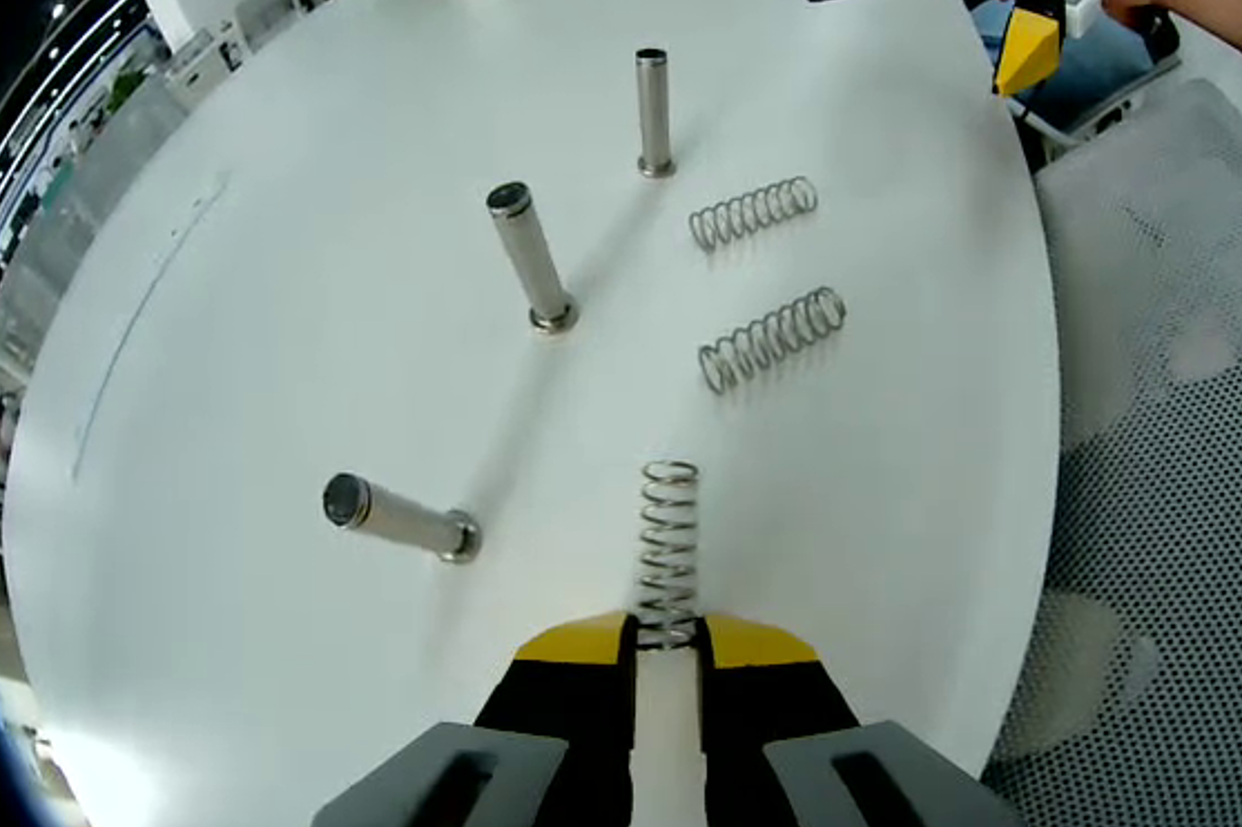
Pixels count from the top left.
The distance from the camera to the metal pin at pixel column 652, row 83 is 0.142 m.
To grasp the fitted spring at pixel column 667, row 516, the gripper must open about 0.015 m.
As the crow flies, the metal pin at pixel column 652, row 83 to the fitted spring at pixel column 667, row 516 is 0.150 m.
